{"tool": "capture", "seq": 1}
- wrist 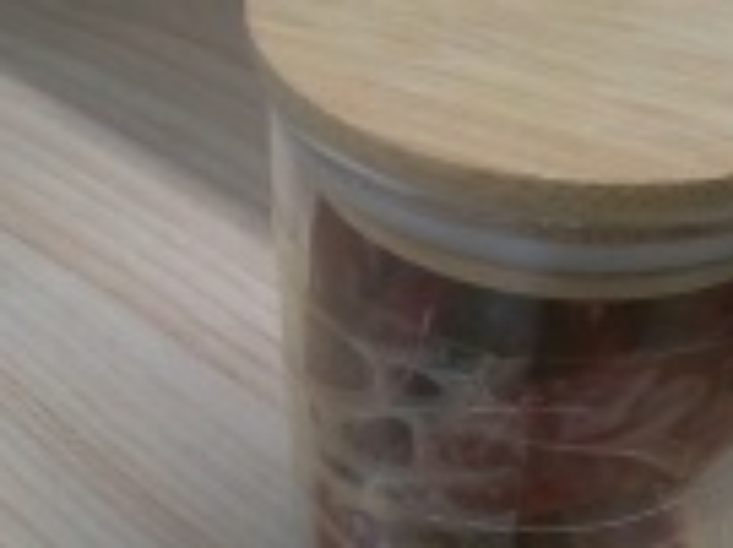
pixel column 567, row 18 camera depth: 0.11 meters
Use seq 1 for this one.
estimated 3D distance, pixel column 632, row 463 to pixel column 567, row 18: 0.04 meters
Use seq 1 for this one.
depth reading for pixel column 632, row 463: 0.11 meters
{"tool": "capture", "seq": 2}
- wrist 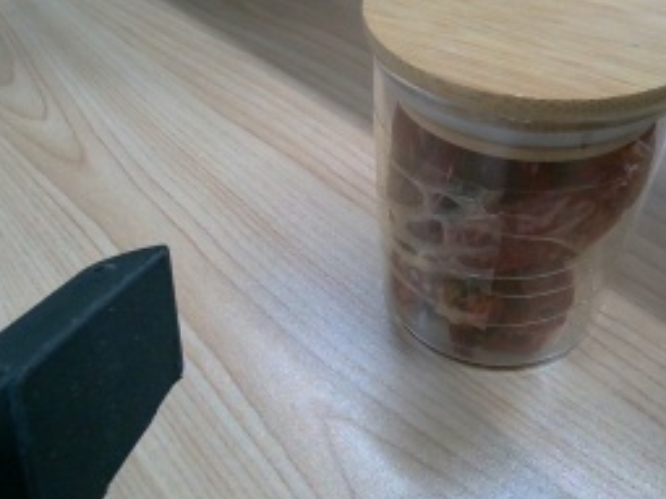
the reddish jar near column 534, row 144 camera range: 0.09 meters
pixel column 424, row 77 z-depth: 0.09 meters
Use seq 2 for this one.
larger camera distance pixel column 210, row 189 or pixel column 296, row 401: pixel column 210, row 189
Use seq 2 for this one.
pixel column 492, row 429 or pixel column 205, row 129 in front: pixel column 492, row 429
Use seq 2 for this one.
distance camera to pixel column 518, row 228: 0.10 meters
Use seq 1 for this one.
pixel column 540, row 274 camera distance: 0.10 meters
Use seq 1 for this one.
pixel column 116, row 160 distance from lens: 0.24 meters
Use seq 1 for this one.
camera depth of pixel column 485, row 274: 0.10 meters
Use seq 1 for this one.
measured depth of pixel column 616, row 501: 0.12 meters
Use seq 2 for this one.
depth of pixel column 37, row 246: 0.19 meters
